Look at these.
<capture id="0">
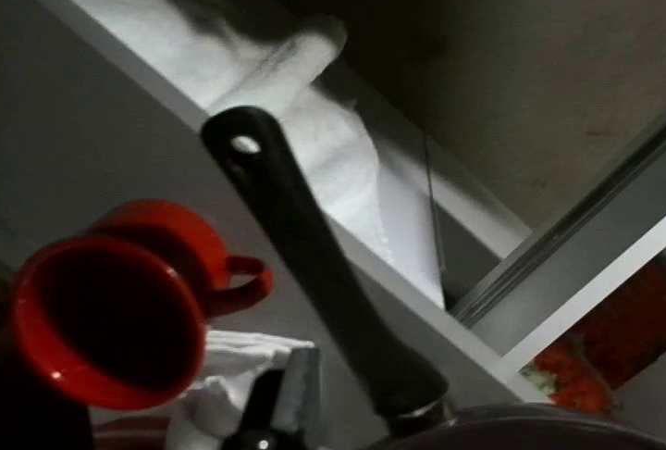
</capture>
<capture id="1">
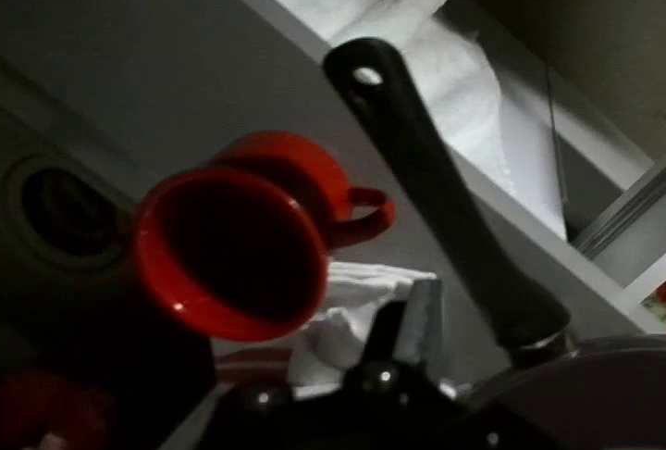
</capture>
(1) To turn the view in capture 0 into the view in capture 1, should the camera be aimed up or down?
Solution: down
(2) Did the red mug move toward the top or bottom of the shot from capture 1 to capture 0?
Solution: bottom
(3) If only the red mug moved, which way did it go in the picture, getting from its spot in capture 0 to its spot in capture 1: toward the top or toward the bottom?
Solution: toward the top
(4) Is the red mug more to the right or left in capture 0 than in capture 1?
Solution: left
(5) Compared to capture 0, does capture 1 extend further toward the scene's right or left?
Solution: left
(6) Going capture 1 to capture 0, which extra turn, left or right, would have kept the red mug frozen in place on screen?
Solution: left
